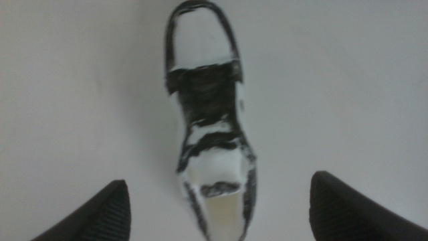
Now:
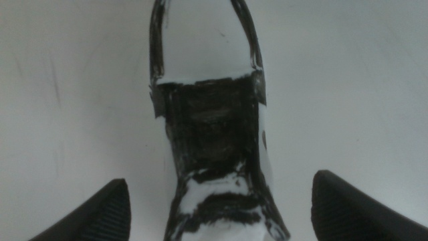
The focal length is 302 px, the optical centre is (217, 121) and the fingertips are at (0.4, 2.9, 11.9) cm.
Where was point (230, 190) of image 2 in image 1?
[218, 130]
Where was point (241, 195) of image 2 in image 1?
[225, 132]
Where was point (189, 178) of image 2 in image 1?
[193, 125]
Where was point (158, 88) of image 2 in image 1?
[172, 73]
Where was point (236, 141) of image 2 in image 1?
[222, 102]
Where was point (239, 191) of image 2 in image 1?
[224, 130]
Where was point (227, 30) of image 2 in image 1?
[216, 35]
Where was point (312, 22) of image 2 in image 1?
[274, 31]
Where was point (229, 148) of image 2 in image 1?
[218, 106]
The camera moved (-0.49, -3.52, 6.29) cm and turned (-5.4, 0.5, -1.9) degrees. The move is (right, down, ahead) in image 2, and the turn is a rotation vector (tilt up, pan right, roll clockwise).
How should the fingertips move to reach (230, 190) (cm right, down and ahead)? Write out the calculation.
Match in image 1: (218, 130)
Lens distortion: small
Corrected for the turn = (218, 130) rotated by (5.4, -0.5, 1.9) degrees = (216, 101)
Shift in y = 101 - 190 = -89 px
Pixels from centre = 101 - 121 = -20 px
Depth = (focal length * move down - pixels from centre * move ahead) / shift = (302 * (-3.52) - (-20) * 6.29) / (-89) = (-1063.04 - (-125.8)) / (-89) = -937.24 / (-89) = 10.5 cm
Right of the camera = (x - centre x) * depth / focal length = (230 - 217) * 10.5 / 302 = 0.5 cm
Down from the camera = (y - centre y) * depth / focal length = (190 - 121) * 10.5 / 302 = 2.4 cm
Offset = (right, down, depth) - fingertips = (0.5, 2.4, 10.5) - (0.4, 2.9, 11.9) = (0.1, -0.5, -1.4) cm
Between the fingers? yes
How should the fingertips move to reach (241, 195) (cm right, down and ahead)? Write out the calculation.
Match in image 1: (225, 132)
Lens distortion: small
Corrected for the turn = (225, 132) rotated by (5.4, -0.5, 1.9) degrees = (222, 104)
Shift in y = 104 - 195 = -91 px
Pixels from centre = 104 - 121 = -17 px
Depth = (focal length * move down - pixels from centre * move ahead) / shift = (302 * (-3.52) - (-17) * 6.29) / (-91) = (-1063.04 - (-106.93)) / (-91) = -956.11 / (-91) = 10.5 cm
Right of the camera = (x - centre x) * depth / focal length = (241 - 217) * 10.5 / 302 = 0.8 cm
Down from the camera = (y - centre y) * depth / focal length = (195 - 121) * 10.5 / 302 = 2.6 cm
Offset = (right, down, depth) - fingertips = (0.8, 2.6, 10.5) - (0.4, 2.9, 11.9) = (0.4, -0.3, -1.4) cm
Between the fingers? yes
